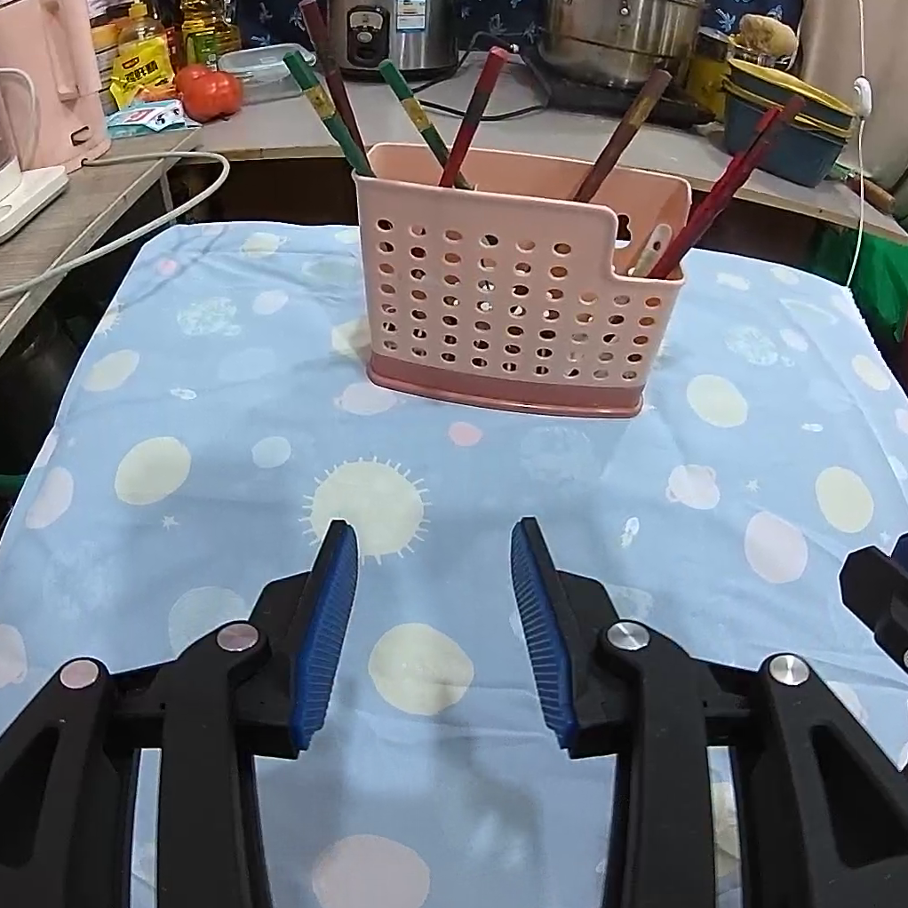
Input: I need to know which of the pink utensil basket and the blue dotted cloth at (x=433, y=833) is farther from the camera.
Output: the pink utensil basket
Input: Kindly provide the distance between the pink utensil basket at (x=502, y=296) and the blue dotted cloth at (x=433, y=833). Roughly is fine.
Output: 27 cm
Input: need width of the pink utensil basket
Roughly is fine.
Output: 18 cm
